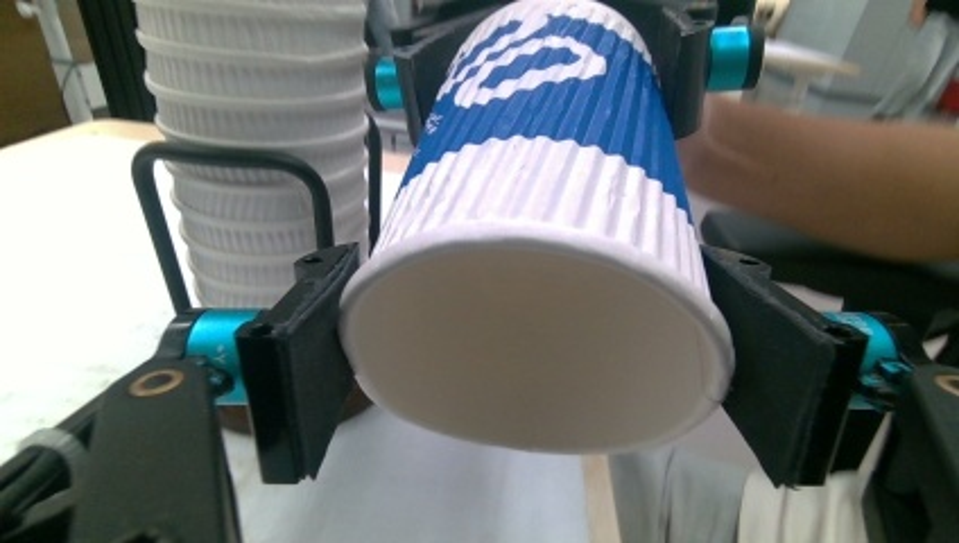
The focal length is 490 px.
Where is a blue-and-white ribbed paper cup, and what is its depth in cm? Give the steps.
Pixel: (534, 333)
Edges: (346, 290), (684, 195)
Span in the image = √((684 − 346)² + (290 − 195)²) = 351 px
Real span ≈ 5.9 cm
Depth = focal length × real span / span in the image = 490 × 5.9 / 351 = 8.2 cm
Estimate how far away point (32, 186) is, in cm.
40.5
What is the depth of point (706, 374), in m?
0.080
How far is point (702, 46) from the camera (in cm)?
12.2
